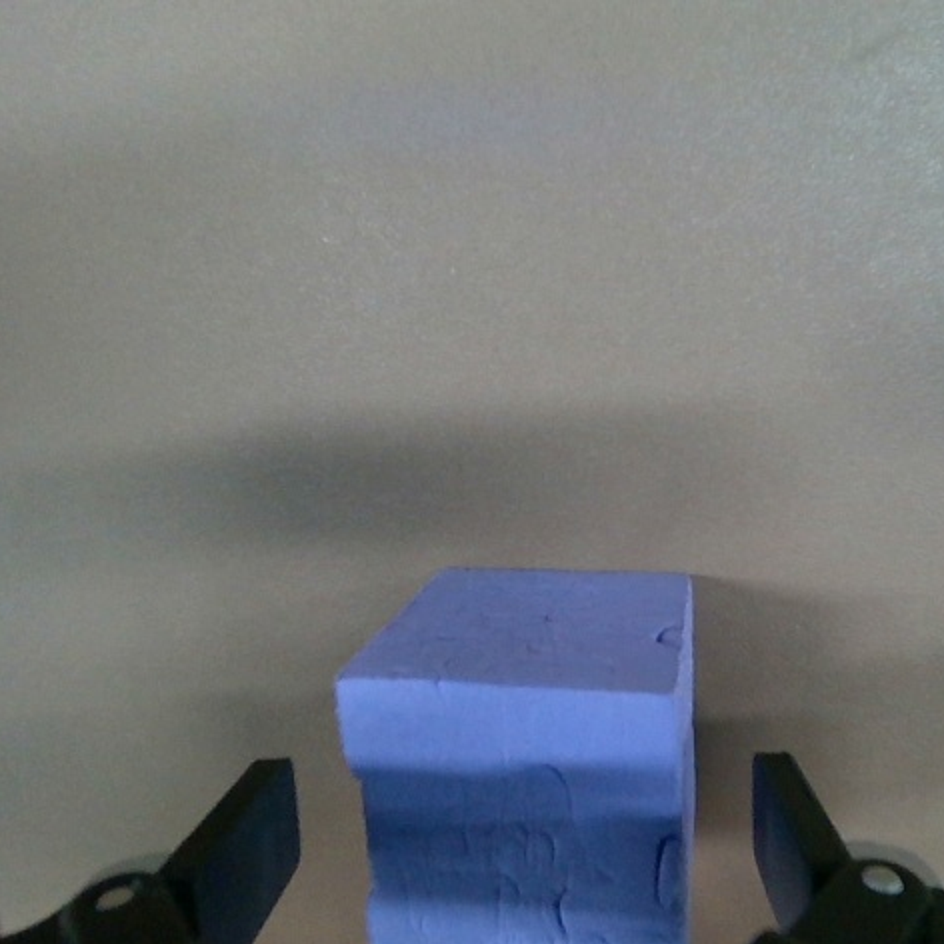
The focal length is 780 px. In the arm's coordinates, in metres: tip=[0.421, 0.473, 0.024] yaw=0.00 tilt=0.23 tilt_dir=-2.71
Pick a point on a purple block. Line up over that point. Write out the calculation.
Purple block: at (527, 783)
Spot straight below the gripper: (527, 765)
Offset right in the image ≈ 0.010 m
Offset up in the image ≈ 0.019 m (measured in the arm's xy plane; from this camera angle, the point appears below the landing spot)
Image right, in the arm's axes = (cos(yaw), sin(yaw)) = (cos(0.00), sin(0.00)) = (1.000, 0.000)
Image up, in the arm's axes = (-sin(yaw), cos(yaw)) = (0.000, 1.000)
Move = offset right × image right + offset up × image up = 0.010 × (1.000, 0.000) + 0.019 × (0.000, 1.000) = (0.010, 0.019) m
Goal = tip + move = (0.421, 0.473) + (0.010, 0.019) = (0.431, 0.492) m
Length of the move = √(0.010² + 0.019²) = 0.021 m
Lined up to begin with (within 0.02 m)? 0.021 ≥ 0.02, so no
